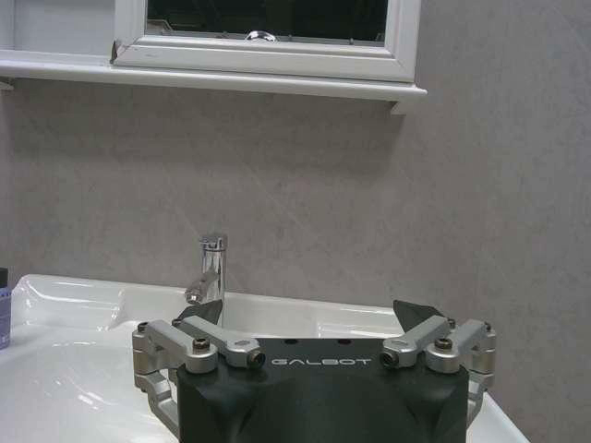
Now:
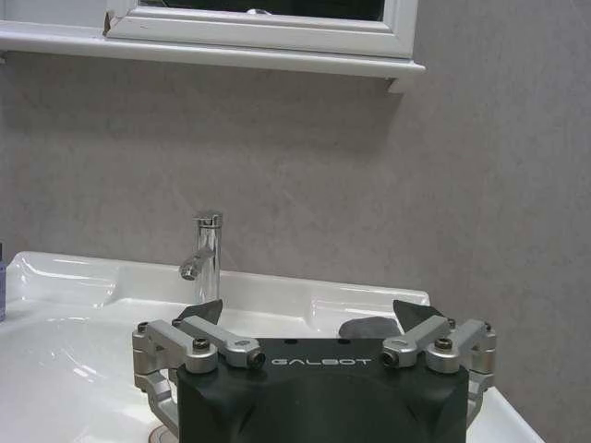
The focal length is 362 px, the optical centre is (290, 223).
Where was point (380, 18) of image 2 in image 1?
[382, 43]
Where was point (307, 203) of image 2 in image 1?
[311, 224]
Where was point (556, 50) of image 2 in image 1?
[555, 71]
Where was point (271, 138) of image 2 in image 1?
[275, 160]
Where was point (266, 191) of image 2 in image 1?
[270, 213]
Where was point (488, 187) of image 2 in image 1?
[492, 207]
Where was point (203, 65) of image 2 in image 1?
[207, 90]
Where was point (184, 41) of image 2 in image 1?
[189, 68]
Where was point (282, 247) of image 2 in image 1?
[286, 269]
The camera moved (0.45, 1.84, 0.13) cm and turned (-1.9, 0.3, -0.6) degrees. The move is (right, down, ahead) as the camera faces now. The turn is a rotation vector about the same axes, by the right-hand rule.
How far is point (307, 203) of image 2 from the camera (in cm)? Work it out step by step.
In image 1: (311, 224)
Lens distortion: small
Without the rotation = (311, 224) rotated by (1.9, -0.3, 0.6) degrees = (309, 212)
Shift in y = 212 − 203 = 9 px, too small to triangulate
Estimated depth ≈ 68.9 cm
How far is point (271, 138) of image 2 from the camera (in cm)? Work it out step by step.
In image 1: (275, 160)
Lens distortion: small
Without the rotation = (275, 160) rotated by (1.9, -0.3, 0.6) degrees = (274, 147)
Shift in y = 147 − 138 = 9 px, too small to triangulate
Estimated depth ≈ 67.9 cm
